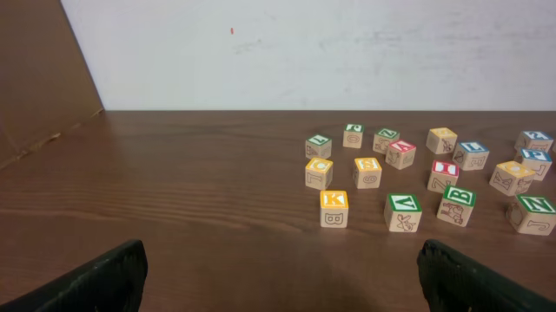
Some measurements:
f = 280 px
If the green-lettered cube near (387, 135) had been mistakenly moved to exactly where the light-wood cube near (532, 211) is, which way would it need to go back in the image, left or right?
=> left
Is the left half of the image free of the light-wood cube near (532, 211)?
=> yes
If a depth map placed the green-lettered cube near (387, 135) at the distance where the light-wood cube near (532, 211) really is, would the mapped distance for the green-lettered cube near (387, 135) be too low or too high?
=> too low
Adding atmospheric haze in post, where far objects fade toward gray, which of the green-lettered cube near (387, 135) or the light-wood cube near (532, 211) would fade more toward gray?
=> the green-lettered cube
